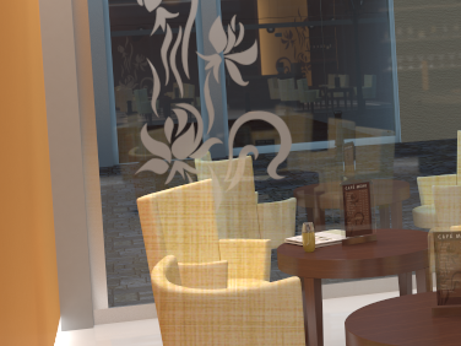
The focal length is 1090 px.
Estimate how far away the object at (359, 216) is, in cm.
572.3
